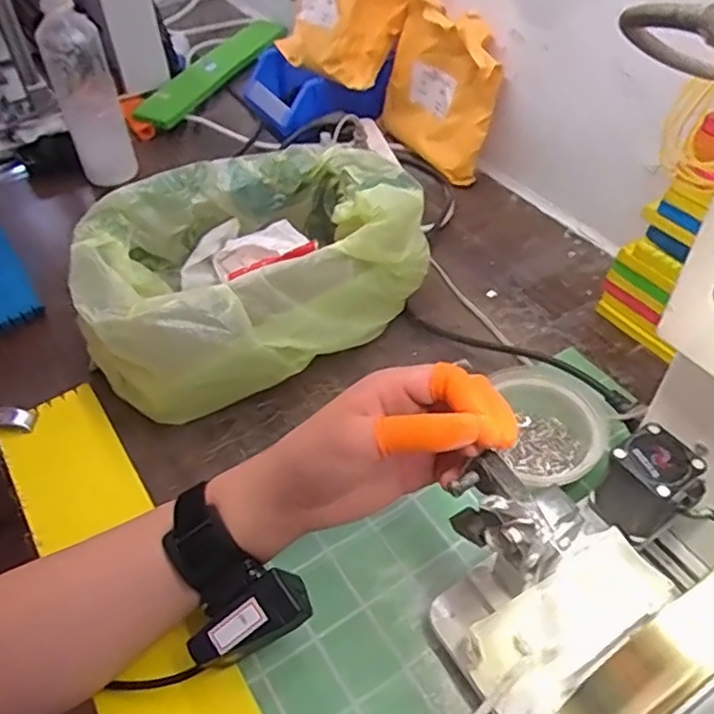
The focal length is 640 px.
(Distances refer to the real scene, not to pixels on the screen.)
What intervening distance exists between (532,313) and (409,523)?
25.8 centimetres

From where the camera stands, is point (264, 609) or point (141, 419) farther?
point (141, 419)

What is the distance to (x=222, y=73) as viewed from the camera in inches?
39.39

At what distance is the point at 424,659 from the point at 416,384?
0.181 meters

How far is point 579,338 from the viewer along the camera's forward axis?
603mm

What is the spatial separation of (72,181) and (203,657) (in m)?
0.646

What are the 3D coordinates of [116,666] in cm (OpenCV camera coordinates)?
(-14.4, 18.6, 38.8)

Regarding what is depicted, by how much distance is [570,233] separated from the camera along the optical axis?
70.8 centimetres

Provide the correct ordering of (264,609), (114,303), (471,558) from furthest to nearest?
(114,303) → (471,558) → (264,609)

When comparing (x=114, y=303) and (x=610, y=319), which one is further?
(x=610, y=319)

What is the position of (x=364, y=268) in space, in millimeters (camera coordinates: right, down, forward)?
(7, -76, 556)

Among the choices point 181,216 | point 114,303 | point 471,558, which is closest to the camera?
point 471,558

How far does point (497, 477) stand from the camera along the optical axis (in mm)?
350

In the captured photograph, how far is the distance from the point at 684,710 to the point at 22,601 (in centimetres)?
35.7

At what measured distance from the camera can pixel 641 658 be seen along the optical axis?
0.762ft

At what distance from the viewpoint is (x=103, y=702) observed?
0.381 m

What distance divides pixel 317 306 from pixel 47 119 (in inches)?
23.62

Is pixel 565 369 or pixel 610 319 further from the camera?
pixel 610 319

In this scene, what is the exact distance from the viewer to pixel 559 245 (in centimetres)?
69.3

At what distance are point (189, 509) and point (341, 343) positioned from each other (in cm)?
22.3

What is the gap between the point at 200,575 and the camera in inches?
14.92

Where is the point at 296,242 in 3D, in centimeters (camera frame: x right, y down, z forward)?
(-5.7, -10.7, 60.2)

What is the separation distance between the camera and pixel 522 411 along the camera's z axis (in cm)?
51.3
